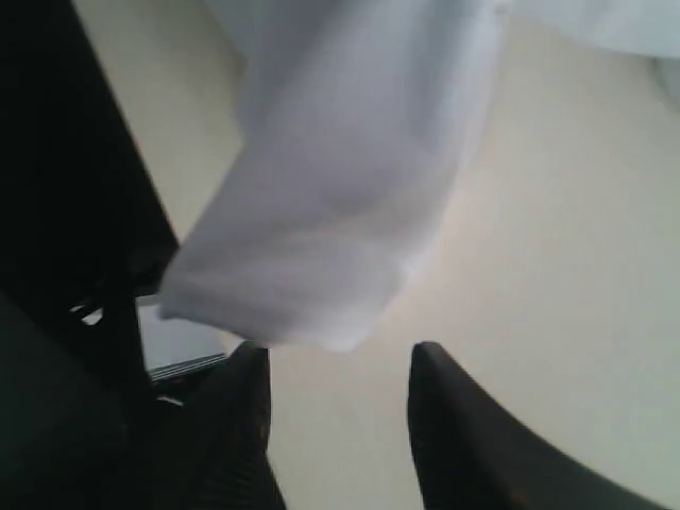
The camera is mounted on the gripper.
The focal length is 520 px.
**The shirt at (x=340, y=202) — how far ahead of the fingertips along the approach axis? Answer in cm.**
About 6.8 centimeters, forward only.

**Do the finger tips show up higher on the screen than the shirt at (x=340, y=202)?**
No.

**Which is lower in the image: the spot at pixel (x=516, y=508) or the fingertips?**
In the image, the spot at pixel (x=516, y=508) appears lower than the fingertips.

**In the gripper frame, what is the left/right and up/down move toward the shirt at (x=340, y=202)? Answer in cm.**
The gripper should go 0.2 centimeters right and 2.0 centimeters up.

